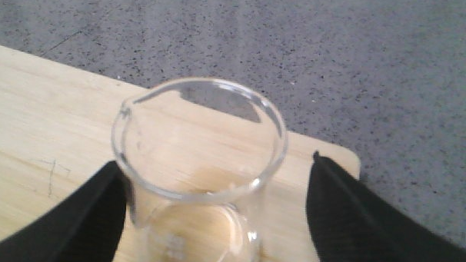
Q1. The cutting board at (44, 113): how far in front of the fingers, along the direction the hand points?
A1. Roughly 0.081 m ahead of the tips.

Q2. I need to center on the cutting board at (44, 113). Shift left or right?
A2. Left, that's it.

